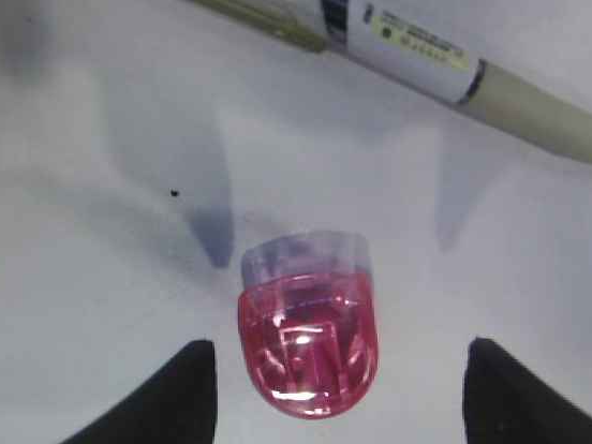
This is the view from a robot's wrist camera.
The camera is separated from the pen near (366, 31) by 0.12 m.
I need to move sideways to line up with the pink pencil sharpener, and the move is 0.01 m to the left.
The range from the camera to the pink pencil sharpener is 0.14 m.
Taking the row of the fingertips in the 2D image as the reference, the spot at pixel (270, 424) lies below it.
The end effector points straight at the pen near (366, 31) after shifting 0.01 m to the right and 0.07 m up.
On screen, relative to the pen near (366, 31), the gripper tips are lower.
